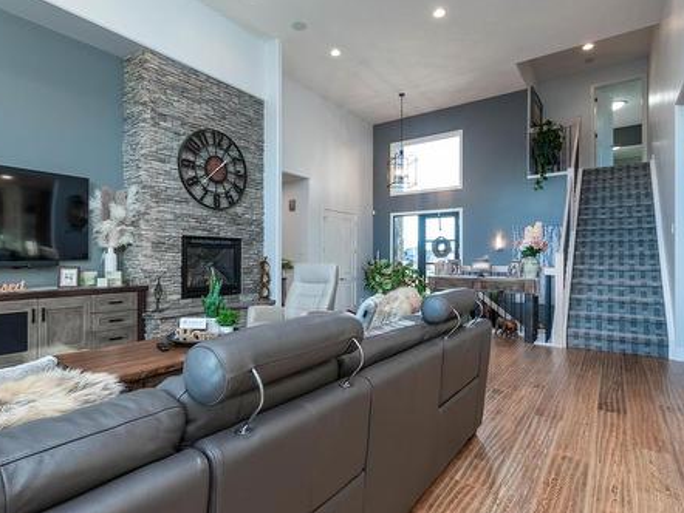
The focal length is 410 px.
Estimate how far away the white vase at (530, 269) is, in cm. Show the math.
Opposite edges: (530, 257), (530, 279)
Real span ~ 30.0 cm
Span in pixels = 279 - 257 = 22 px
Depth = focal length * real span / span in pixels = 410 * 30.0 / 22 = 559.1 cm
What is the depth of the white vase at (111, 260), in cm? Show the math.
Opposite edges: (109, 247), (110, 274)
Real span ~ 28.5 cm
Span in pixels = sqrt((110 - 109)**2 + (274 - 247)**2) = 27 px
Depth = focal length * real span / span in pixels = 410 * 28.5 / 27 = 432.8 cm
